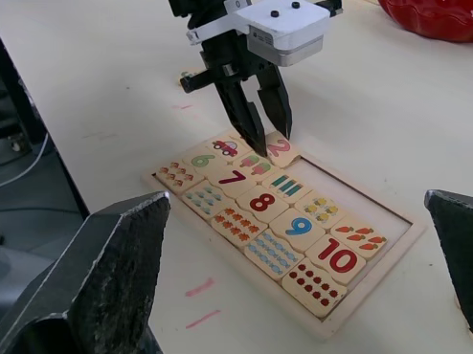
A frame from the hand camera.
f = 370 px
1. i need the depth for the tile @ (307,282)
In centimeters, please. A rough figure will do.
25 cm
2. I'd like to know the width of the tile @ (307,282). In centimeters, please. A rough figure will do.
4 cm
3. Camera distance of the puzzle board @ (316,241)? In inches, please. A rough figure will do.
11 in
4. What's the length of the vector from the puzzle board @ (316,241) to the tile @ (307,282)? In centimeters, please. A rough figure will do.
4 cm
